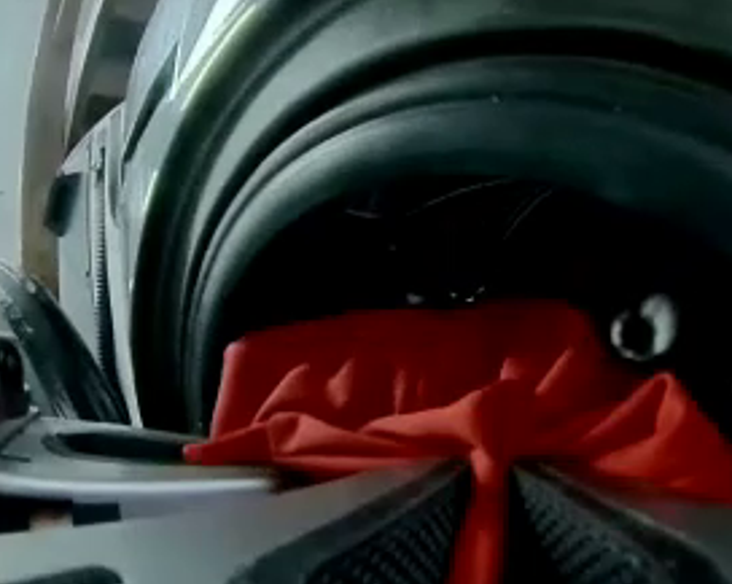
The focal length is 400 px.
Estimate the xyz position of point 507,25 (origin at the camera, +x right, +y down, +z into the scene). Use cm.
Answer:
(3.3, -7.0, 8.8)

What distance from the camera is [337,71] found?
0.413ft

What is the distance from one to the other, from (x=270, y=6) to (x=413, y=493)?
0.552 ft

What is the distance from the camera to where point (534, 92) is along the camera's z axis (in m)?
0.09

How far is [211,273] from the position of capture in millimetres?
193

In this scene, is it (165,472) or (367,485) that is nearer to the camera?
(367,485)

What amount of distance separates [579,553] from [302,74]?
0.17m

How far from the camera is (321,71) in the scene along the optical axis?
13.1 cm

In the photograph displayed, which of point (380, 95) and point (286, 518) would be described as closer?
point (286, 518)

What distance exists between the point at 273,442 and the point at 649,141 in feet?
0.51

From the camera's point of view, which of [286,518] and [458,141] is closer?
[286,518]

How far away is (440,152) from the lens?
0.11 metres

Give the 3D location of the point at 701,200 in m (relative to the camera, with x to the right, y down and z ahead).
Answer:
(0.071, -0.020, 0.066)

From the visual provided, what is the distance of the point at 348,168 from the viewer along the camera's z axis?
12.9 centimetres

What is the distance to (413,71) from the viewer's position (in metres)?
0.11

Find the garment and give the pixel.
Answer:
[453, 375]

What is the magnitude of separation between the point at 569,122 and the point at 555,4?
3.2cm

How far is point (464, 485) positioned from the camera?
3.99 inches
